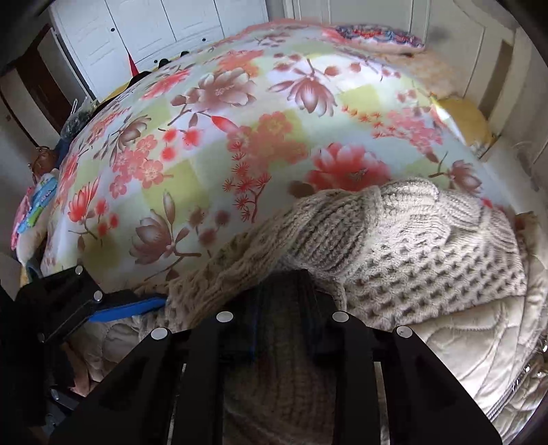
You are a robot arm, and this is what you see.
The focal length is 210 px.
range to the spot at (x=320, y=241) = 0.11m.
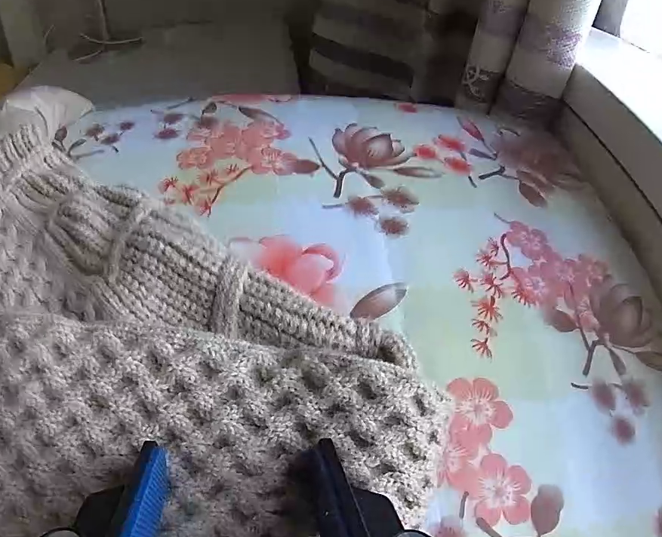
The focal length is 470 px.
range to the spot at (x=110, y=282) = 0.15m.
